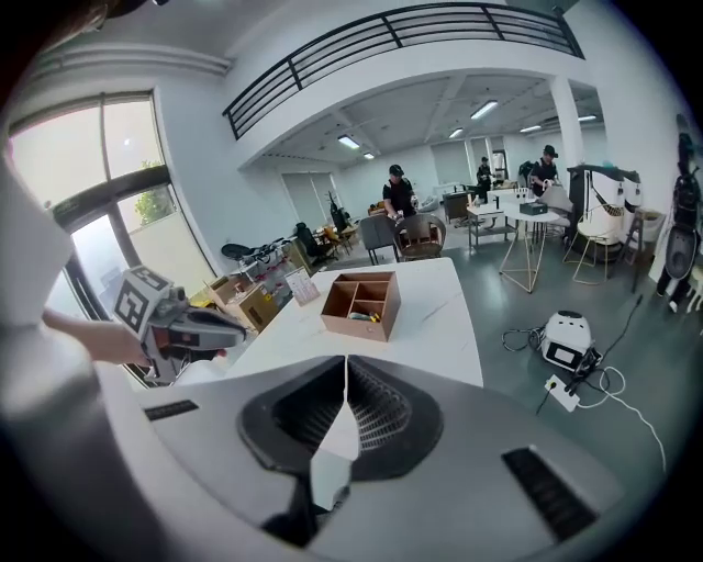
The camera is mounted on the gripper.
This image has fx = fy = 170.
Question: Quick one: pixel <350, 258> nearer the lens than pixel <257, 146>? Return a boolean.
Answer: false

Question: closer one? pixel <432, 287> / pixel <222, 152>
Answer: pixel <432, 287>

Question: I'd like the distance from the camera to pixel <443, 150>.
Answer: 4.45 meters

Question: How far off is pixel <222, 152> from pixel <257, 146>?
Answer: 0.78 meters

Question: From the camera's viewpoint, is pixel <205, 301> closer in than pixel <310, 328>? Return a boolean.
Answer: false

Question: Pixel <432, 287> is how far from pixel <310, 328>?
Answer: 0.44 meters

